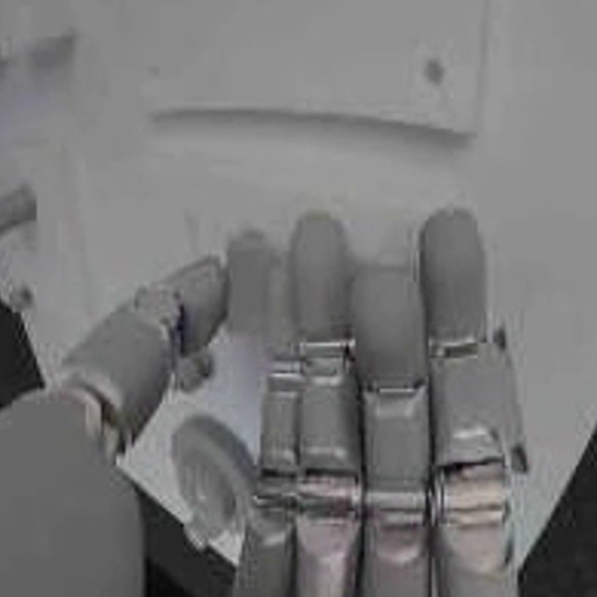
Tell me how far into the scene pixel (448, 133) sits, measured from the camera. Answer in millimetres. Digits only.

107

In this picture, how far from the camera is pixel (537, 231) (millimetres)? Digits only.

103

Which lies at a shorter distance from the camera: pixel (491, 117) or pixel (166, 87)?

pixel (491, 117)

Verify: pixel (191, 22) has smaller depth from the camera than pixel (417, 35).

no

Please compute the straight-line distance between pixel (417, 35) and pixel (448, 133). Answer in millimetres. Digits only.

22

